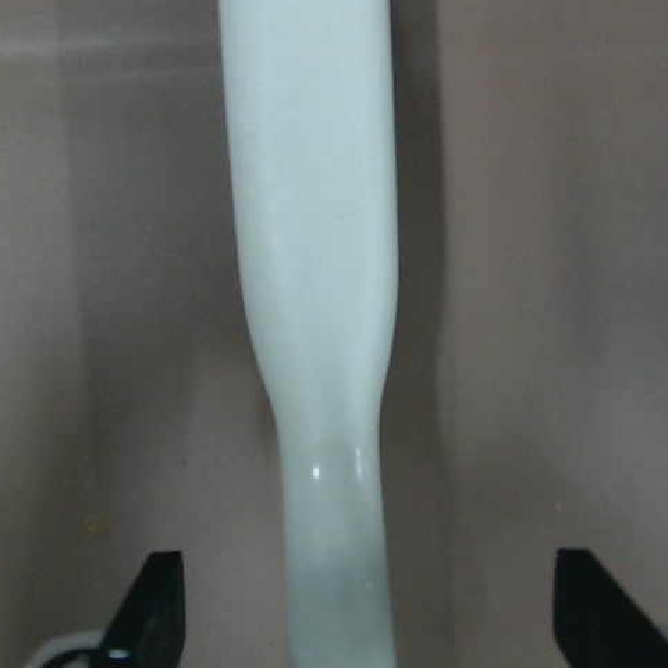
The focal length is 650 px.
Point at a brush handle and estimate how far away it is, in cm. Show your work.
Pixel: (308, 66)
Edges: (251, 336), (392, 330)
Size in pixels = sqrt((392 - 251)^2 + (336 - 330)^2) = 141 px
Actual size ≈ 3.4 cm
Depth = focal length * actual size / size in pixels = 650 * 3.4 / 141 = 15.7 cm
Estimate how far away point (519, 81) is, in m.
0.20
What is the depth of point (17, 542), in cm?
21.3
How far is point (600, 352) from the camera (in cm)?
20.9
